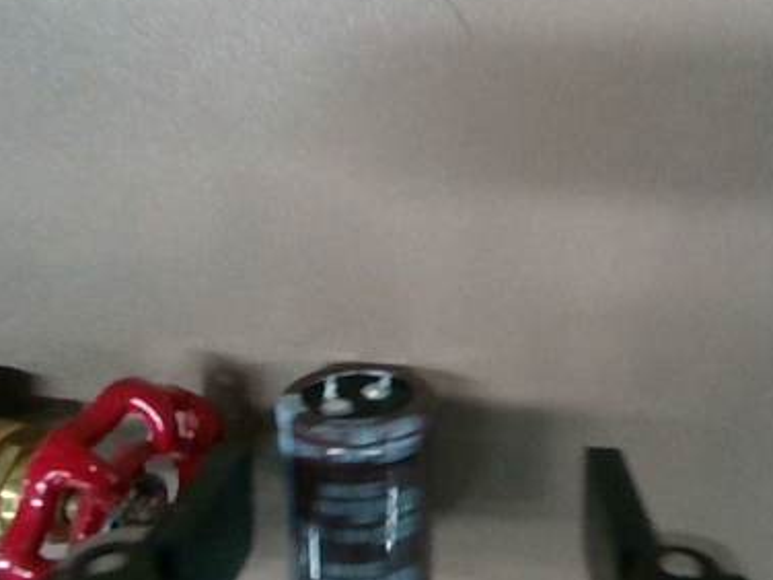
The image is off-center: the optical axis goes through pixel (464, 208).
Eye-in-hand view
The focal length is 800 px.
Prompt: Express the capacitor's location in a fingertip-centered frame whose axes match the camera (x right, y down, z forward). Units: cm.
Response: [-1.0, -2.4, -2.0]

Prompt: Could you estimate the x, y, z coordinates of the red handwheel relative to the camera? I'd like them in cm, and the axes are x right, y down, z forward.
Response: [-6.7, 4.3, 13.2]

